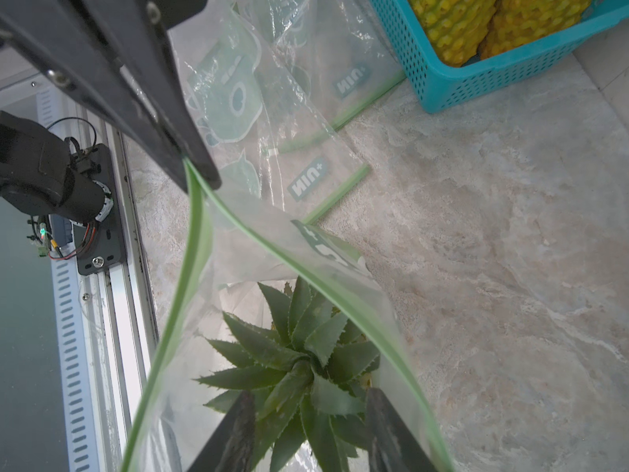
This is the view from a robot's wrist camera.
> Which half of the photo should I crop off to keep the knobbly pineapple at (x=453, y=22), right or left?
left
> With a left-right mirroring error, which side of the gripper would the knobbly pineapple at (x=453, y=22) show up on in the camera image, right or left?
left
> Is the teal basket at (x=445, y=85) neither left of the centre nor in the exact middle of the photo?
yes
